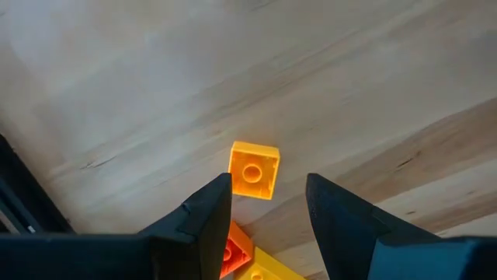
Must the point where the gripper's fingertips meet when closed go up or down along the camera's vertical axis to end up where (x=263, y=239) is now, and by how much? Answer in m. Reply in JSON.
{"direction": "down", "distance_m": 0.062}

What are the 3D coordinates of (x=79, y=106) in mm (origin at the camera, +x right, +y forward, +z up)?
(-127, 185, 27)

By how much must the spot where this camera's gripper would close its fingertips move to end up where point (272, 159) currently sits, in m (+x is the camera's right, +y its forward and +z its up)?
(0.005, 0.059, 0.008)

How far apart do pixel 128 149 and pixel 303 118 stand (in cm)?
13.4

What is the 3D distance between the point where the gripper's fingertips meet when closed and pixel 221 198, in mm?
35

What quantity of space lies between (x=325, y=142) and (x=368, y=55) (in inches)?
2.51

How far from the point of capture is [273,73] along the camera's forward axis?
0.17 m

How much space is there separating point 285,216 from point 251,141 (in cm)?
6.8

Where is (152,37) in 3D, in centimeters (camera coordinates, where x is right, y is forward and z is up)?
(-6.6, 16.8, 7.1)

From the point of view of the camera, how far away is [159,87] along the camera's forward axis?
0.18m

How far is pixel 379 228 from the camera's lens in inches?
2.48

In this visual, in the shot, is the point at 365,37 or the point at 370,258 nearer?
the point at 370,258

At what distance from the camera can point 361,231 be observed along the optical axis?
6.6 cm

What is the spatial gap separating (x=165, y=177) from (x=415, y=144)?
189 mm

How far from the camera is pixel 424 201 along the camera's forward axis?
191 millimetres

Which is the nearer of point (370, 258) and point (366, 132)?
point (370, 258)

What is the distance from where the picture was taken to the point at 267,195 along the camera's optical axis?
173 millimetres

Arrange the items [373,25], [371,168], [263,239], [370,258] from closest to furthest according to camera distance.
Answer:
[370,258] < [373,25] < [371,168] < [263,239]

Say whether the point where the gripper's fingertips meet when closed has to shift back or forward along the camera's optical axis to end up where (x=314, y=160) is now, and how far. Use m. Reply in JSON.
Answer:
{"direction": "forward", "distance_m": 0.077}

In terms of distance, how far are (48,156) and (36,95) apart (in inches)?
1.88

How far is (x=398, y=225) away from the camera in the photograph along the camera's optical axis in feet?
0.21

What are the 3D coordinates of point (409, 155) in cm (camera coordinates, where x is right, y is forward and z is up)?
(11.6, 18.2, -0.9)

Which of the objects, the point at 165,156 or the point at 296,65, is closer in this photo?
the point at 296,65

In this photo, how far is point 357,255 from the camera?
6.9cm

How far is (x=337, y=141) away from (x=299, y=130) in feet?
0.09

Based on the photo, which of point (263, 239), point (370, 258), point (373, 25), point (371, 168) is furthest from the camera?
point (263, 239)

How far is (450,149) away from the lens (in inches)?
7.05
